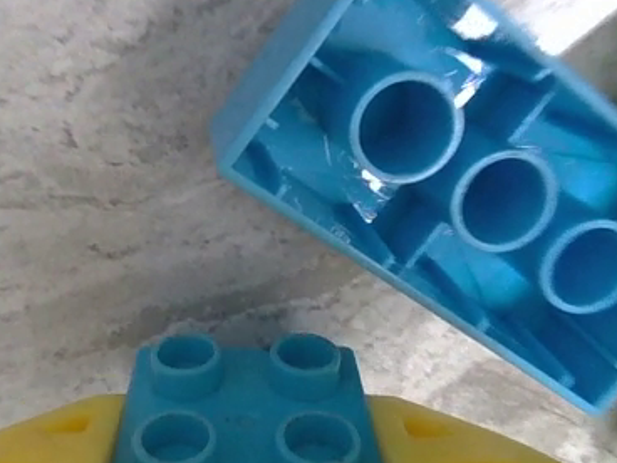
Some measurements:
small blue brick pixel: x=247, y=431
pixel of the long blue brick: x=478, y=182
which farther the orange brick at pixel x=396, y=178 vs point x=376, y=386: not in frame
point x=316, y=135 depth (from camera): 0.090 m
